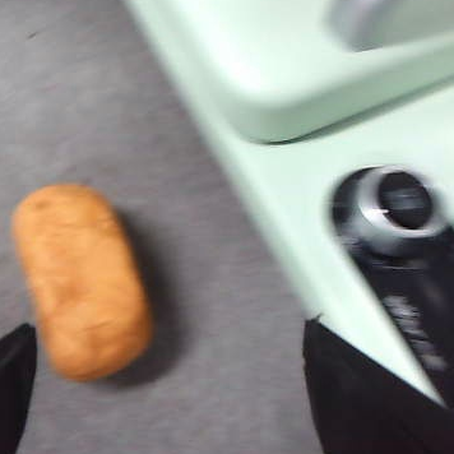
The off-center distance of the orange-brown potato from the gripper centerline is 3.8 centimeters left.
Projected onto the approach axis, the distance from the fingertips to the orange-brown potato comes to 10.8 centimeters.
